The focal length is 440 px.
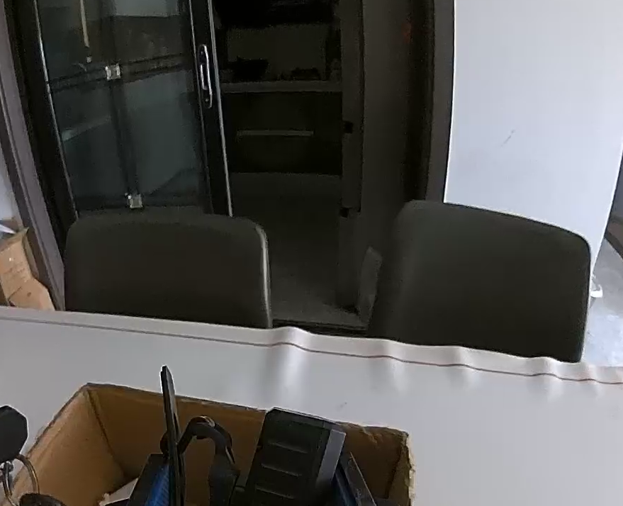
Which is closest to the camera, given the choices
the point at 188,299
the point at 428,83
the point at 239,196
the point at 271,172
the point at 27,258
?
the point at 188,299

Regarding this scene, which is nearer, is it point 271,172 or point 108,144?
point 108,144

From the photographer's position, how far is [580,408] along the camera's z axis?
1.507 ft

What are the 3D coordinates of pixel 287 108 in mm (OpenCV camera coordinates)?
(-151, -1097, 3184)

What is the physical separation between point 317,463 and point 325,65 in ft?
11.284

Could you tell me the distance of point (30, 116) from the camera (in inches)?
55.66

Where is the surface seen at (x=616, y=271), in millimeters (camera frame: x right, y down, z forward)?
(2091, -17, 2464)

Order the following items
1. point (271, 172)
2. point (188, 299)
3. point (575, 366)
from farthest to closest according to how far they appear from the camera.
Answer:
1. point (271, 172)
2. point (188, 299)
3. point (575, 366)

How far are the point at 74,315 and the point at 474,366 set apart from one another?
59.9cm

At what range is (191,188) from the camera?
1.526 m

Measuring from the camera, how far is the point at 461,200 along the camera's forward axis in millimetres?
1315

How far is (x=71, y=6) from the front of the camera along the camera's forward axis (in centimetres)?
121.7

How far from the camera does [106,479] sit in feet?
0.972

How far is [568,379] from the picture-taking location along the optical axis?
507 mm

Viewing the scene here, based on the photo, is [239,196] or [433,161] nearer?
[433,161]

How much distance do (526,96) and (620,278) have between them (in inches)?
77.09

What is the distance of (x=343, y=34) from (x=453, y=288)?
1.035 meters

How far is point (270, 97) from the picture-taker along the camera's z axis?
3.163 meters

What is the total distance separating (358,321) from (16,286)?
1.456 metres

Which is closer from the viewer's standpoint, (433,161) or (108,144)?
(433,161)

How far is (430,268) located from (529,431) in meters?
0.341

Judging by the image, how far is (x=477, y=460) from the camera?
397 mm

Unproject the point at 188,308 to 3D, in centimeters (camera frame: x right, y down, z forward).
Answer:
(-18.6, 8.2, 63.8)
